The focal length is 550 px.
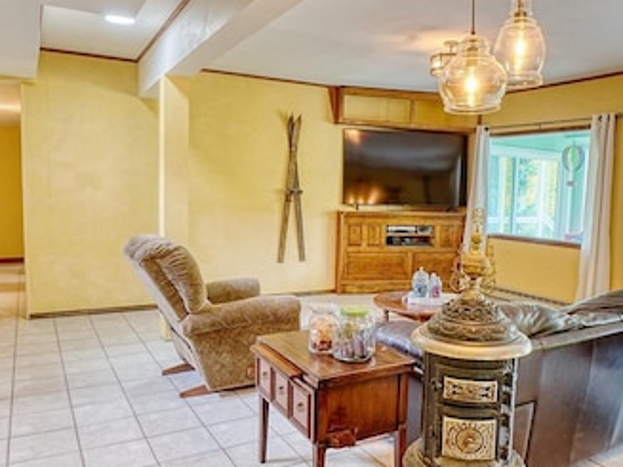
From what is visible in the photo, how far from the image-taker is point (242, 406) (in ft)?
11.1

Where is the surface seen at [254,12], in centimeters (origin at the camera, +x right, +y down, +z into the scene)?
(-26, -106, 271)

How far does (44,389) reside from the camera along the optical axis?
372 centimetres

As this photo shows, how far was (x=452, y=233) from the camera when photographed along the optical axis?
711cm

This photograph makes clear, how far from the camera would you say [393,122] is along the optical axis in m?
6.93

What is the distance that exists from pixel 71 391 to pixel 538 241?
511cm

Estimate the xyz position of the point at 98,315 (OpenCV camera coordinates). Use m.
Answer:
(-2.11, 0.83, 5.74)

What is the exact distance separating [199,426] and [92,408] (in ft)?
2.38

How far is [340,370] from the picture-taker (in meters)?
2.12

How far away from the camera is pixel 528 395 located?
2.24 meters

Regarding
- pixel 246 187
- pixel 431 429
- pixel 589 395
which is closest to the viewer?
pixel 431 429

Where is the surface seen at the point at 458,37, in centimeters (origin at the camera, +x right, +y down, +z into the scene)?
(117, -154, 422)

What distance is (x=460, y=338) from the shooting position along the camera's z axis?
1.67 m

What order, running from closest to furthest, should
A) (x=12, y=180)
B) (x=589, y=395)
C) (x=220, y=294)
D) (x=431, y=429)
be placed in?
1. (x=431, y=429)
2. (x=589, y=395)
3. (x=220, y=294)
4. (x=12, y=180)

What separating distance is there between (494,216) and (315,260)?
2476 mm

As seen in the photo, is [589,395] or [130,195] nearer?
[589,395]

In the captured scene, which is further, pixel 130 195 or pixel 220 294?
pixel 130 195

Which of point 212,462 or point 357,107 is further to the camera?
point 357,107

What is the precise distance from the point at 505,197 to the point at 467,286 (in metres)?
5.66

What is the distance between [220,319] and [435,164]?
175 inches

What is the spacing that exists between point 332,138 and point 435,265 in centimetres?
212

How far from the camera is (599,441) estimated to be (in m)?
2.59

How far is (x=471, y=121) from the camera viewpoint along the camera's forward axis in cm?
704
